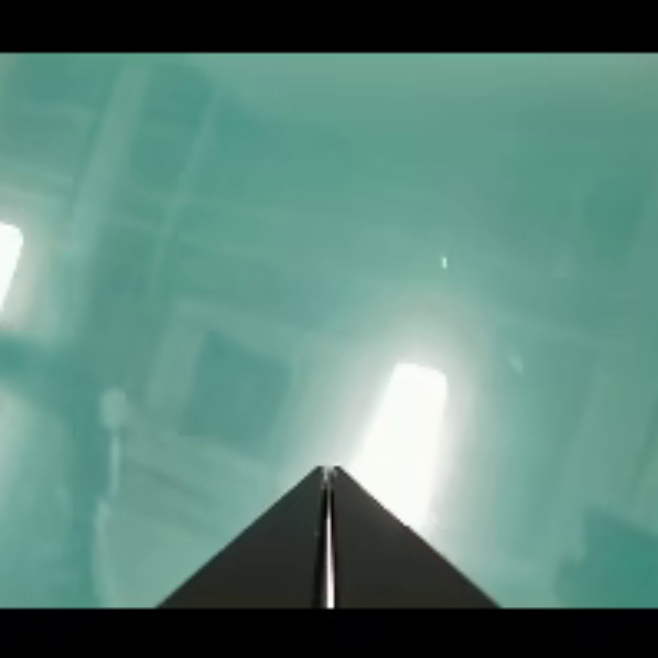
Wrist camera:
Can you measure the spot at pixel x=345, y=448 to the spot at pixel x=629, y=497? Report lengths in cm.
My estimate is 13.9 centimeters.

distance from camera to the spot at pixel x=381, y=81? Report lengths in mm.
The depth is 454 millimeters.

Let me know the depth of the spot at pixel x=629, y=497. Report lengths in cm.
It's 36.4 centimeters away.

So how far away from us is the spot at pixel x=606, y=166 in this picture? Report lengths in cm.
Around 39.7 centimeters.

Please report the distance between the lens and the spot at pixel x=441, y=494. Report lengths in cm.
Estimated at 38.8 centimeters.

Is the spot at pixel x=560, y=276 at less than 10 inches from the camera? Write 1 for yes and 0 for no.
0

